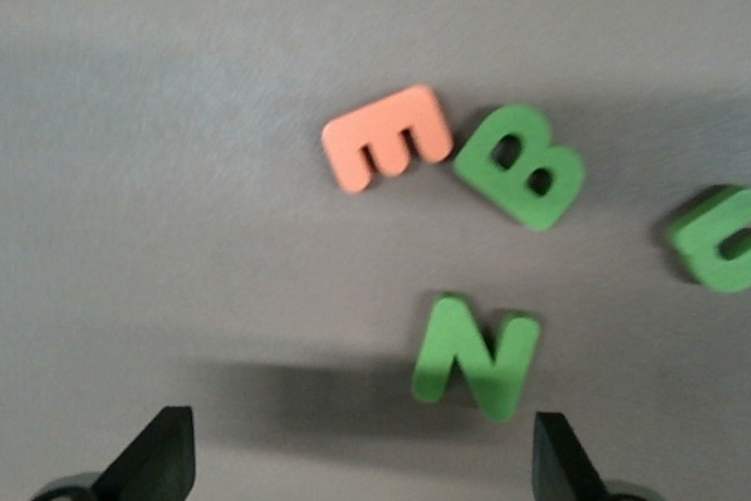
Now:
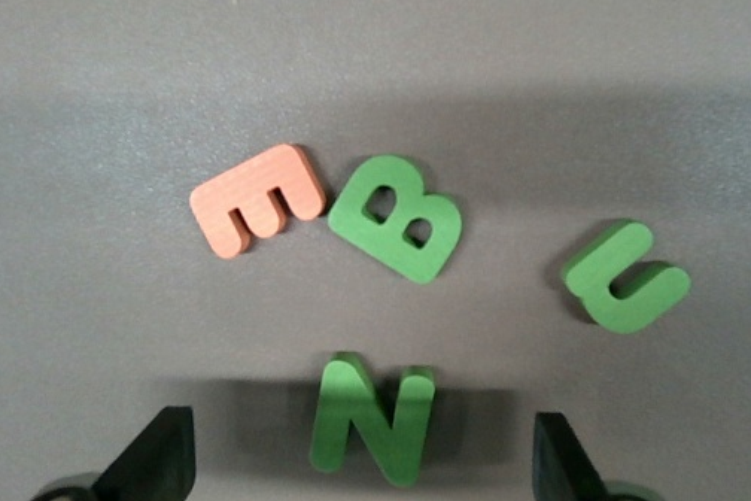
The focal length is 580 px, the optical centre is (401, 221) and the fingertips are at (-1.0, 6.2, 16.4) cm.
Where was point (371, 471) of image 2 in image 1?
[466, 407]
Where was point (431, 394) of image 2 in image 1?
[534, 337]
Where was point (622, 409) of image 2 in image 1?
[710, 366]
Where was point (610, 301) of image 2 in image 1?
[715, 262]
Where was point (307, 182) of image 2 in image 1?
[437, 126]
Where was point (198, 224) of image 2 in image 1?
[328, 157]
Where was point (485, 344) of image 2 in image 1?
[588, 294]
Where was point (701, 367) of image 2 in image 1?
out of view
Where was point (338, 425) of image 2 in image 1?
[443, 359]
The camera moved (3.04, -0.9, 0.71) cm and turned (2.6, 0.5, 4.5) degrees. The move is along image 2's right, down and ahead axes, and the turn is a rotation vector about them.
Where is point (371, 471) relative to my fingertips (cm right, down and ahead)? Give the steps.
Same point in image 1: (466, 407)
Lens distortion: small
With the camera's turn undone = (466, 407) rotated by (-2.6, -0.5, -4.5) degrees = (477, 431)
Shift in x = 477 - 371 = 106 px
Pixels from centre = 477 - 401 = 76 px
Depth = (focal length × move right - pixels from centre × move ahead) / shift = (580 × 3.04 - 76 × 0.71) / 106 = (1763.2 - 53.96) / 106 = 1709.24 / 106 = 16.1 cm
Right of the camera = (x - centre x) × depth / focal length = (371 - 401) × 16.1 / 580 = -0.8 cm
Down from the camera = (y - centre y) × depth / focal length = (471 - 221) × 16.1 / 580 = 6.9 cm
Offset = (right, down, depth) - fingertips = (-0.8, 6.9, 16.1) - (-1.0, 6.2, 16.4) = (0.2, 0.7, -0.3) cm
Between the fingers? yes
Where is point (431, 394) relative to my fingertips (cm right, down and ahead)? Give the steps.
Same point in image 1: (534, 337)
Lens distortion: small
With the camera's turn undone = (534, 337) rotated by (-2.6, -0.5, -4.5) degrees = (540, 354)
Shift in x = 540 - 431 = 109 px
Pixels from centre = 540 - 401 = 139 px
Depth = (focal length × move right - pixels from centre × move ahead) / shift = (580 × 3.04 - 139 × 0.71) / 109 = (1763.2 - 98.69) / 109 = 1664.51 / 109 = 15.3 cm
Right of the camera = (x - centre x) × depth / focal length = (431 - 401) × 15.3 / 580 = 0.8 cm
Down from the camera = (y - centre y) × depth / focal length = (394 - 221) × 15.3 / 580 = 4.6 cm
Offset = (right, down, depth) - fingertips = (0.8, 4.6, 15.3) - (-1.0, 6.2, 16.4) = (1.8, -1.6, -1.1) cm
Between the fingers? maybe
